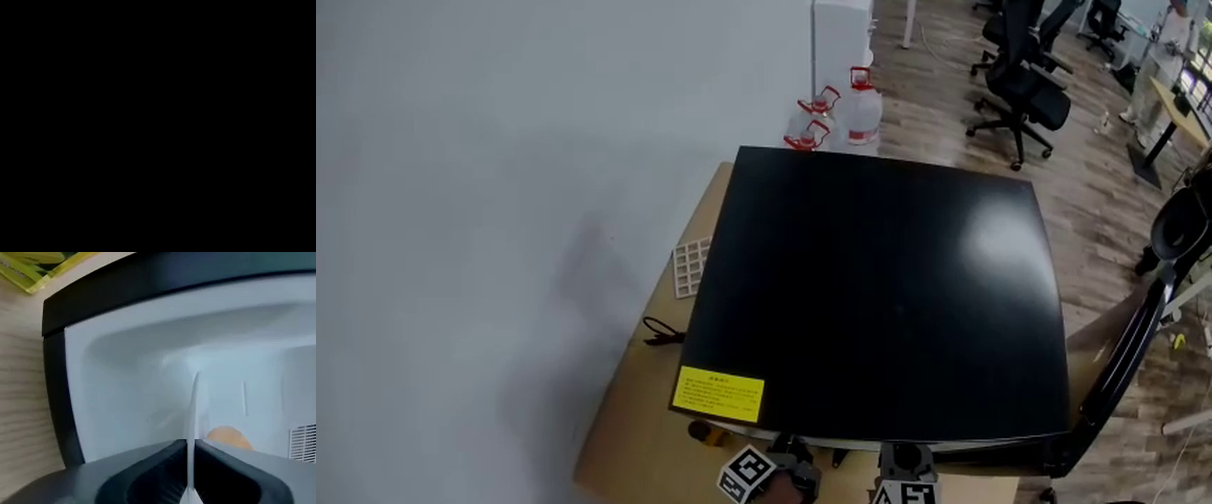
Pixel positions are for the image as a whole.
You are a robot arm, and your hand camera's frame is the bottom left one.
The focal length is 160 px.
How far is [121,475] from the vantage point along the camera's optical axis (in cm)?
7.0

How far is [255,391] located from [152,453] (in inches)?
7.42

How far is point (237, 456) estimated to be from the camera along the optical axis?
7.6 centimetres

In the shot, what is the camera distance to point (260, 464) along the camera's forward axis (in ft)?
0.210

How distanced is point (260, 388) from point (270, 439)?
87 millimetres

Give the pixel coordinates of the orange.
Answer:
(226,437)

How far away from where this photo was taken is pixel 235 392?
0.718 ft

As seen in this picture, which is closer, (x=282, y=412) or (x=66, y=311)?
(x=66, y=311)

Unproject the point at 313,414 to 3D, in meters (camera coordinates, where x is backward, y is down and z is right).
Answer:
(-0.169, 0.063, 0.230)

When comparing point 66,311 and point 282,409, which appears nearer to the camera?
point 66,311

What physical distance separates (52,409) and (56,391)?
0.036ft

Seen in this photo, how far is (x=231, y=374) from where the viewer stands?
0.704 feet

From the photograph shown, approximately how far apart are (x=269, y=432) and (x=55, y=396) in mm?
267

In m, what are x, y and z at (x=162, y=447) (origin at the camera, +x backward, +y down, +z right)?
(-0.097, 0.045, 0.002)

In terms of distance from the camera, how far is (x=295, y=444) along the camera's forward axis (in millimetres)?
186

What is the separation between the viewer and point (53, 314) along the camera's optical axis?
0.221ft

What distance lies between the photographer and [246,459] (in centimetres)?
7.2

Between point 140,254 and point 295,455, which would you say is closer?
point 140,254
